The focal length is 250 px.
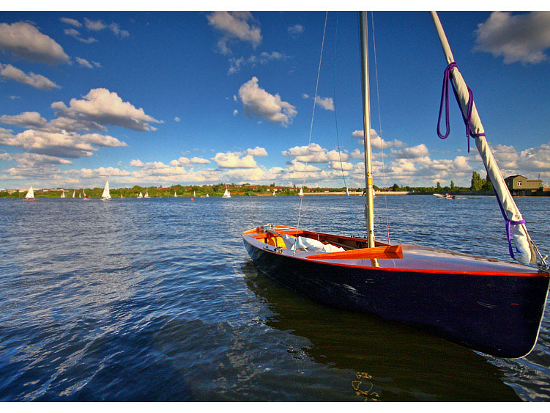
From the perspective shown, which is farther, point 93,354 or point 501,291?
point 93,354

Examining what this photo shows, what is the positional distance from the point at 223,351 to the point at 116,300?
492 cm

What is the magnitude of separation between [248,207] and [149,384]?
2485 inches

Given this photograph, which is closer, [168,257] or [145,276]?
[145,276]

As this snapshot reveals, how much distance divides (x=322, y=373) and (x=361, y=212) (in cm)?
4614

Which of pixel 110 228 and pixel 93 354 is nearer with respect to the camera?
pixel 93 354

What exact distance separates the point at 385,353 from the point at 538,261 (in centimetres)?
320

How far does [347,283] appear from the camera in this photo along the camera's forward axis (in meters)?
6.16

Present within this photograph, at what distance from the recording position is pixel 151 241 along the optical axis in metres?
19.2

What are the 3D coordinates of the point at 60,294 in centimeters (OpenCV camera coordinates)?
(-745, 306, 874)

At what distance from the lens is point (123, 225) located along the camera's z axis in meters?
29.9

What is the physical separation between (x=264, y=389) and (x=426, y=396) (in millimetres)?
2667

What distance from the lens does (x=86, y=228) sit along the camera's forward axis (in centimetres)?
2745

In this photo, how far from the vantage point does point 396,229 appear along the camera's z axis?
2390 cm

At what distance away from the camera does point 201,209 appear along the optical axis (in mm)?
63537

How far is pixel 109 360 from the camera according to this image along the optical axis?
5.19m

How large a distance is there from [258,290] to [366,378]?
16.7 feet

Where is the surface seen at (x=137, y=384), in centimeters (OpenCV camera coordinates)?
(-246, 318, 450)

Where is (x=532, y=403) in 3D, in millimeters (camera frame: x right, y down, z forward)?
(3724, 2848, 3655)

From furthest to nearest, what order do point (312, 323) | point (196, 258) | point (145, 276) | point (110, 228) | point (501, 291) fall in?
point (110, 228) > point (196, 258) > point (145, 276) > point (312, 323) > point (501, 291)

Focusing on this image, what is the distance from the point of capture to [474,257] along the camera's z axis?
562 centimetres

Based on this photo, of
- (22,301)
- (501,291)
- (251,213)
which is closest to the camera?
(501,291)

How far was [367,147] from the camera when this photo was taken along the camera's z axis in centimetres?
686
